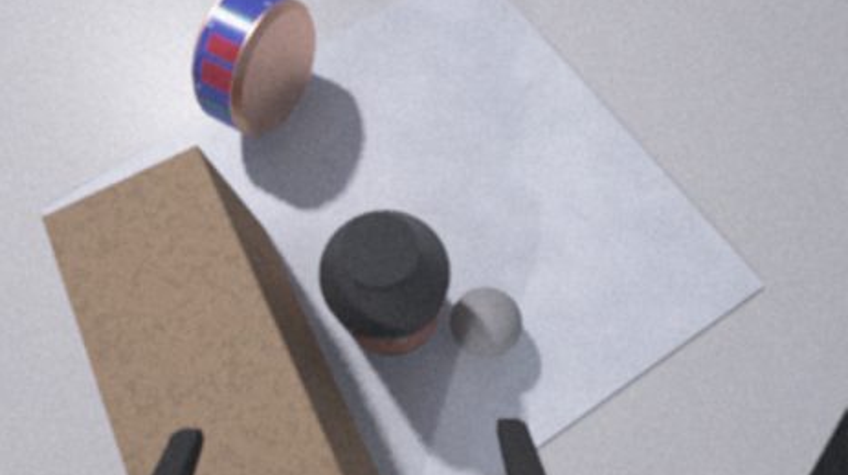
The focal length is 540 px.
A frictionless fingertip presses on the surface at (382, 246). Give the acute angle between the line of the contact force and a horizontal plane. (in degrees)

90

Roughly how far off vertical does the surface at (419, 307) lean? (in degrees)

35

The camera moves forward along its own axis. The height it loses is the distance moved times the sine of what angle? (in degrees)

72

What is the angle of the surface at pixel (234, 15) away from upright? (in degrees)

89

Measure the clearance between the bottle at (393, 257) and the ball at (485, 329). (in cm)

0.6

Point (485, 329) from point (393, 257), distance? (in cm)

9.7

